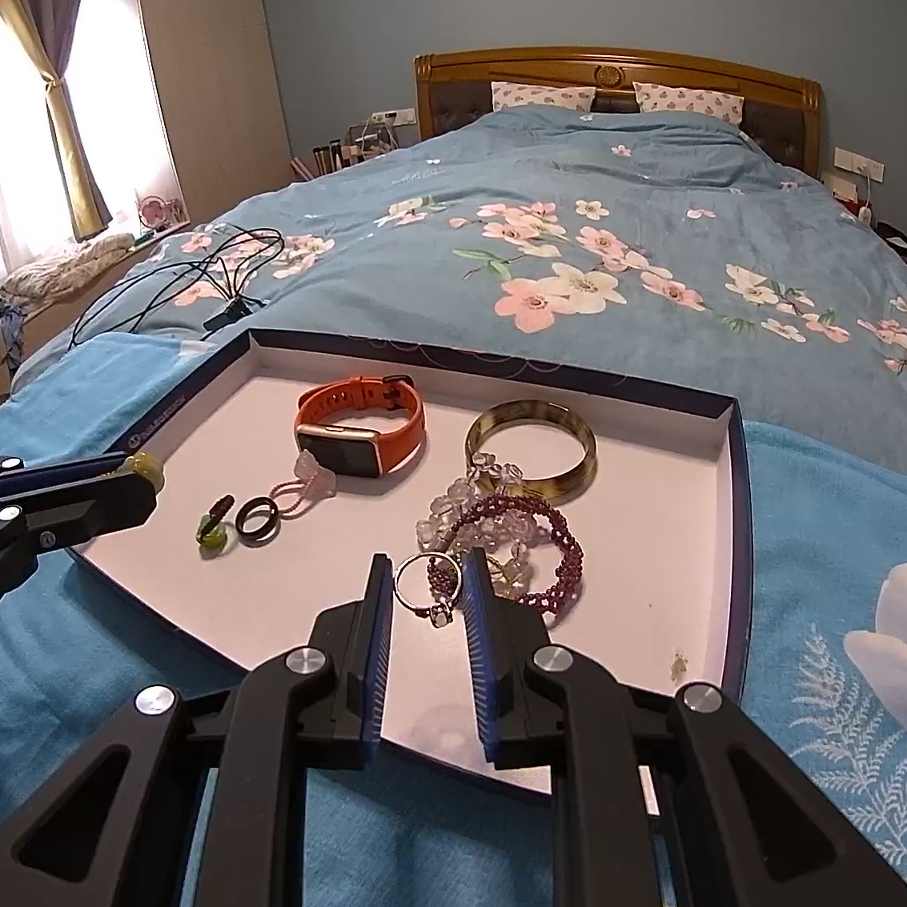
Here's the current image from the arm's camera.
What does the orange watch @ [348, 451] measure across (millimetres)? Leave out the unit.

62

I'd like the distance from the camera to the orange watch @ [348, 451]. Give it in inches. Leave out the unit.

8.9

